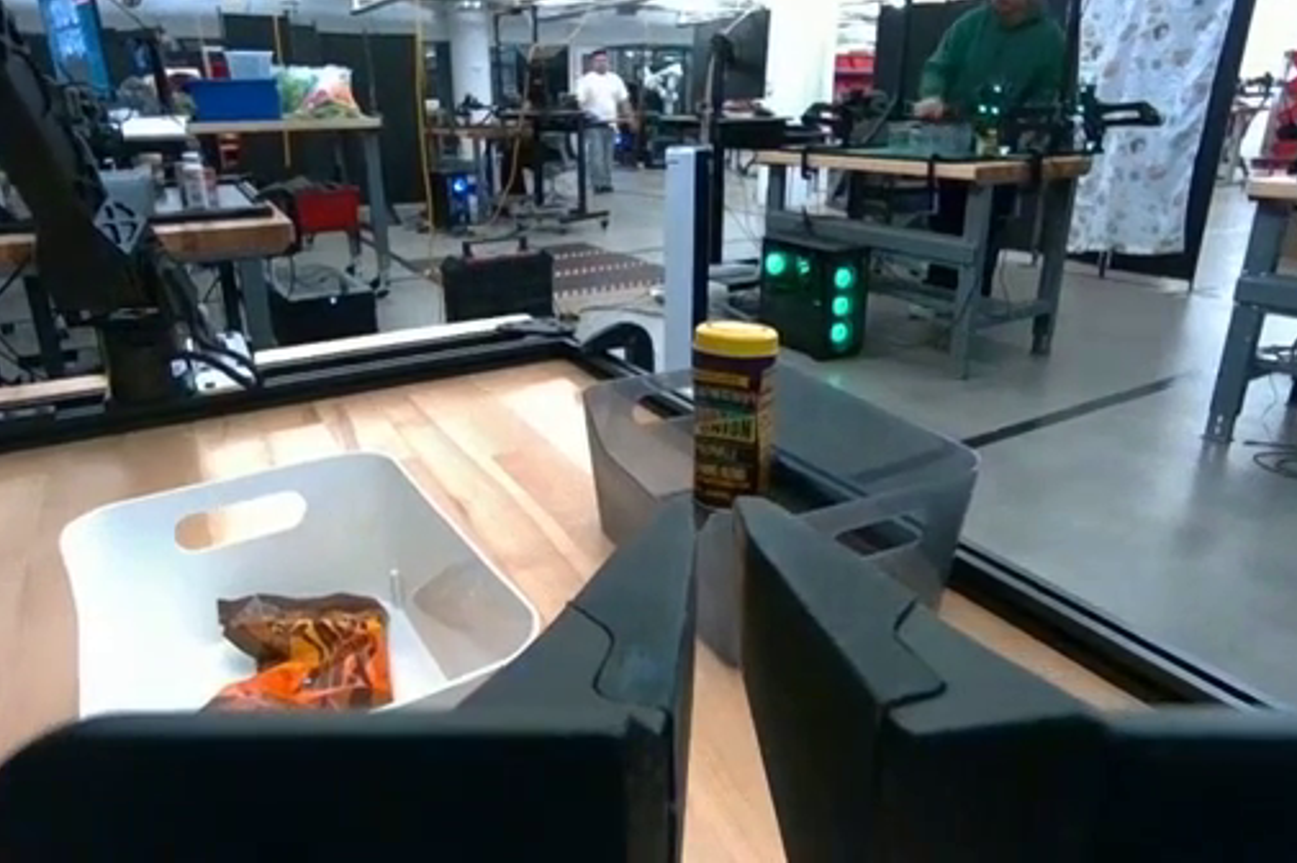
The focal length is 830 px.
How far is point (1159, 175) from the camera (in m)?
4.353
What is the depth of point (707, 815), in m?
0.299
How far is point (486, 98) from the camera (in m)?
5.200
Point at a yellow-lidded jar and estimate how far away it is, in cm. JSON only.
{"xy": [738, 348], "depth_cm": 49.5}
